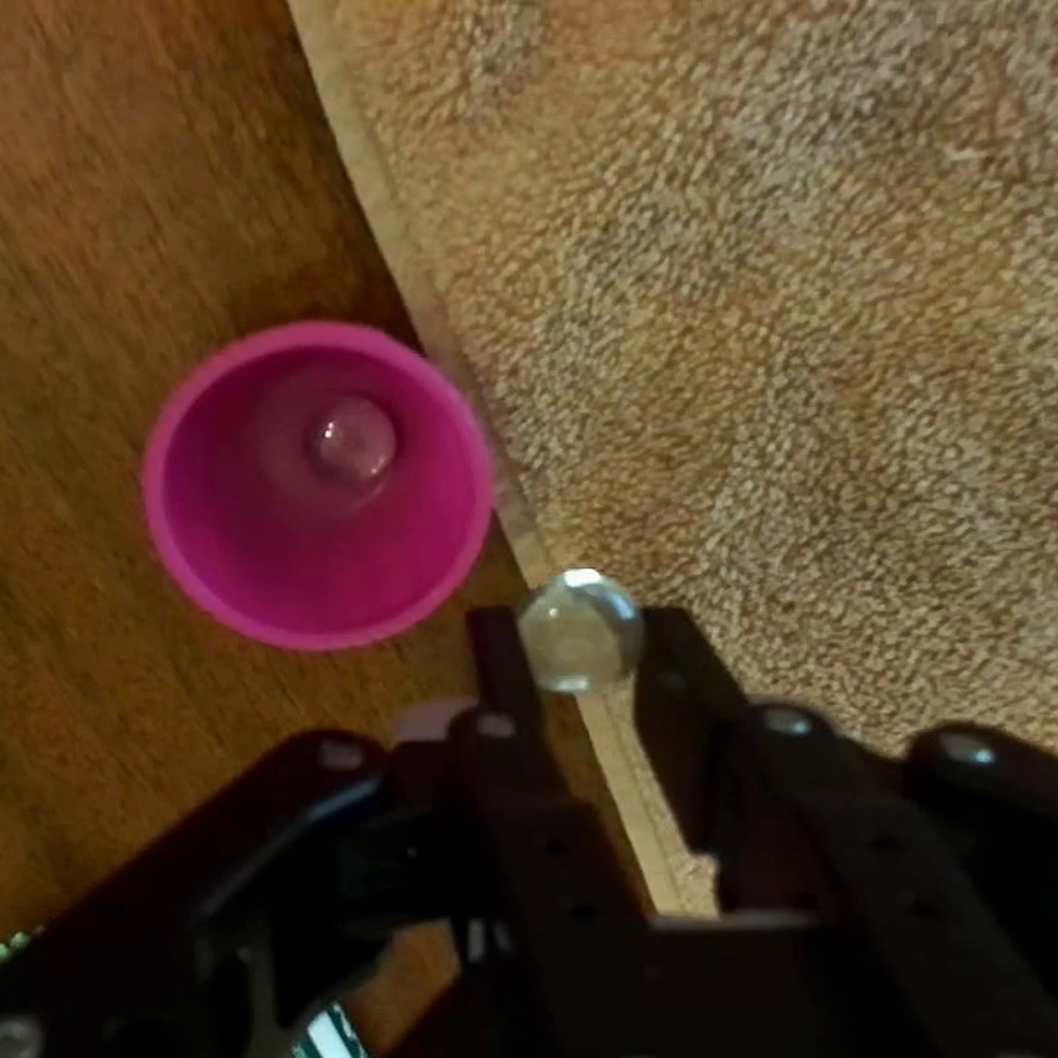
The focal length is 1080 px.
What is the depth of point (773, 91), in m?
0.19
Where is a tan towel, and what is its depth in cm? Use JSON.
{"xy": [857, 262], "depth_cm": 20.1}
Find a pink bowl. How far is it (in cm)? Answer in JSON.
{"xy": [315, 567], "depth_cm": 21.9}
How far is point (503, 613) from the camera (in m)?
0.16
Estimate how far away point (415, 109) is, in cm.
18.8
